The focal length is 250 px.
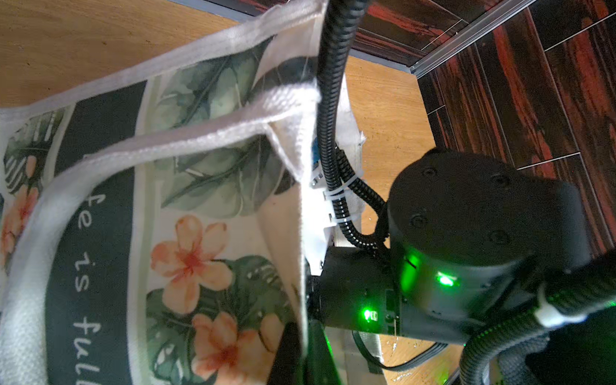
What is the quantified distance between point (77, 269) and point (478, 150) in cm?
85.4

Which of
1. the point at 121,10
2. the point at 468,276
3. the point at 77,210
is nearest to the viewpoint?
the point at 468,276

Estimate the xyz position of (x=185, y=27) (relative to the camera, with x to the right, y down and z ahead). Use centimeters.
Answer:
(-18.4, -23.0, 36.2)

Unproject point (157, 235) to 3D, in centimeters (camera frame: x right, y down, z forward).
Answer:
(-7.4, 2.0, 11.7)

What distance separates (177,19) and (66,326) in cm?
39.2

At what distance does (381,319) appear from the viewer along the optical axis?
0.504 ft

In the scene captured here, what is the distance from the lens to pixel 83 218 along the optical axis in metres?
0.126

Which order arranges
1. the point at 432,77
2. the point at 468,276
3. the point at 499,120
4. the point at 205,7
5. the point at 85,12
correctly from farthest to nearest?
the point at 432,77, the point at 499,120, the point at 205,7, the point at 85,12, the point at 468,276

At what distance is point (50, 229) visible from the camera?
124 millimetres

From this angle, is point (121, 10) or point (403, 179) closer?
point (403, 179)

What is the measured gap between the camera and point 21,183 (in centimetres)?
17.0

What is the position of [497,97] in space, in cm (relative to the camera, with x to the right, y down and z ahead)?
(49.1, -23.2, 67.0)

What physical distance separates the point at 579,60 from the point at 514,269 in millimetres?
736

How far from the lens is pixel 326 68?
0.084 metres

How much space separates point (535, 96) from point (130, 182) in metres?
0.825

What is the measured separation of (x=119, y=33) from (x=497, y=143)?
2.742 ft

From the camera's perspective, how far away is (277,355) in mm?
76

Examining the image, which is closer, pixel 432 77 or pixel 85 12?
pixel 85 12

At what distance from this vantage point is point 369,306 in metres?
0.155

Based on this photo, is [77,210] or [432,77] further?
[432,77]

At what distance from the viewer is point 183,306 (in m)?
0.109

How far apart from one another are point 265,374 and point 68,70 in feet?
1.186

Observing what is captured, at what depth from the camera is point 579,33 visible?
1.807 ft
